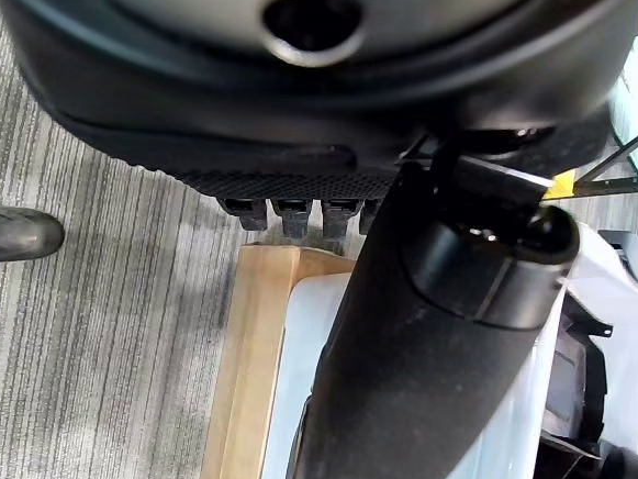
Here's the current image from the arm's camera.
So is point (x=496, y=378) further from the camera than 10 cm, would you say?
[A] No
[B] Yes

[A]

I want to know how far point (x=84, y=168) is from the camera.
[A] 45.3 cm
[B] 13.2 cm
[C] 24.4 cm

[A]

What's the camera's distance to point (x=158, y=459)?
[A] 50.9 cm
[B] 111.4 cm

[A]

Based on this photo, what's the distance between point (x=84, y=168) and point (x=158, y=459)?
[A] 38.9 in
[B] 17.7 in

[B]

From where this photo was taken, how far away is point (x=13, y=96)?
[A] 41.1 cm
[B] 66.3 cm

[A]

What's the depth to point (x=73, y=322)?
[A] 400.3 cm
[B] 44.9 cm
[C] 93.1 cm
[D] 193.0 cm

[B]

